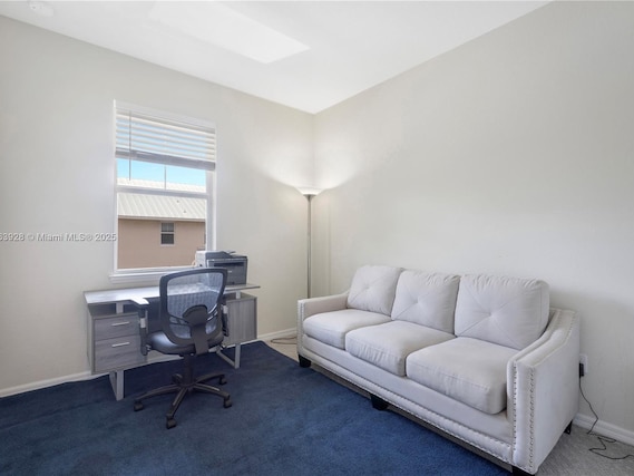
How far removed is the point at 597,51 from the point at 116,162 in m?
3.86

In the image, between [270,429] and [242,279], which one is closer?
[270,429]

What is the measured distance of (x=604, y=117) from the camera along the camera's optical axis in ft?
6.62

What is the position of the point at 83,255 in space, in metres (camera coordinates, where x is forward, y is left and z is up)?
(2.87, 2.01, -0.15)

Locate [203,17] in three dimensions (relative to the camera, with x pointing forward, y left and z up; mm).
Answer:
(2510, 863, 1685)

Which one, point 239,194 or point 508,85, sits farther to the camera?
point 239,194

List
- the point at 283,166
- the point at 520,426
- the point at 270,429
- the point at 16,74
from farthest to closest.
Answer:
the point at 283,166
the point at 16,74
the point at 270,429
the point at 520,426

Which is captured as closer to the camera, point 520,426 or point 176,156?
point 520,426

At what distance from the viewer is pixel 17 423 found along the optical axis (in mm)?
2218

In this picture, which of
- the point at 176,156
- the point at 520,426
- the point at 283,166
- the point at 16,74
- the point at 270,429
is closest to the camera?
the point at 520,426

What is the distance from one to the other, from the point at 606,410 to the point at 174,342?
288cm

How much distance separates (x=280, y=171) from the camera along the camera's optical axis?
4.13 meters

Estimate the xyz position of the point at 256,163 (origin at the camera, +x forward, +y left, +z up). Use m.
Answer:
(3.92, 0.72, 0.90)

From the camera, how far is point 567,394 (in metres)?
1.86

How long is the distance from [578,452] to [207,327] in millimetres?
2496

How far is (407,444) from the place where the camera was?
1.93 metres

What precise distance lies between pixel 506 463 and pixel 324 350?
4.81ft

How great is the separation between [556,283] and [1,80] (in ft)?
14.4

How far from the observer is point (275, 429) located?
211 cm

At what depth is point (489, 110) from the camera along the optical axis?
2594mm

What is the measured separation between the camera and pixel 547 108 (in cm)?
227

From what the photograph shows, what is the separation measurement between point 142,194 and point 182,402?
6.40 feet

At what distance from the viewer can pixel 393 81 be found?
3354 millimetres
